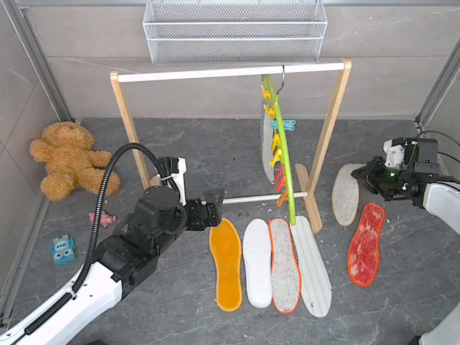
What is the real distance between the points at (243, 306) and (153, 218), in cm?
40.7
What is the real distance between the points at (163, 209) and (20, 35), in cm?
72.6
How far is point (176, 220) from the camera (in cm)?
62.0
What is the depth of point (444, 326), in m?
0.602
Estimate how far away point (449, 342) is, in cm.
58.6
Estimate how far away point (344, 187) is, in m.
0.954
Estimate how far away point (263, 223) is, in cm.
99.0
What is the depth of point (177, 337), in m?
0.815
